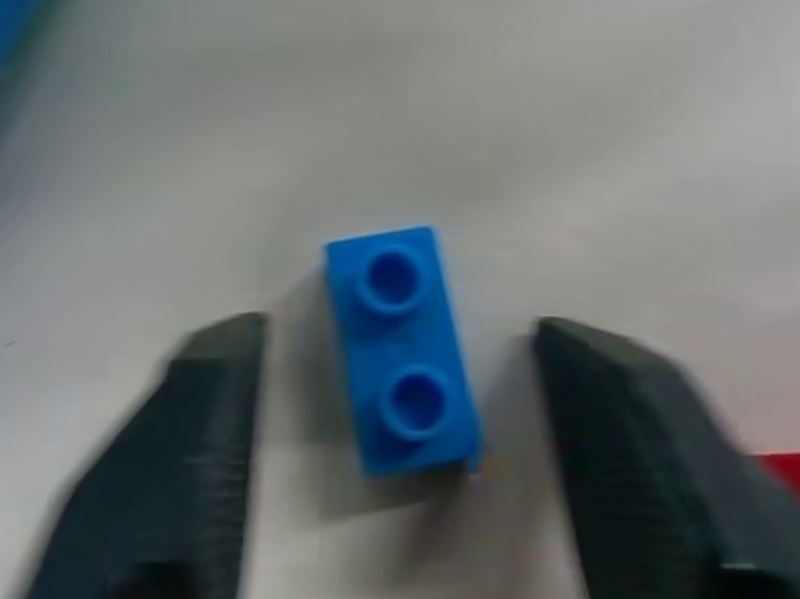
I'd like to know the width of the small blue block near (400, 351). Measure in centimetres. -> 1.5 centimetres.
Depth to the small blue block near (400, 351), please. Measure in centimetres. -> 9.8 centimetres.
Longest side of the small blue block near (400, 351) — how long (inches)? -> 1.2 inches.
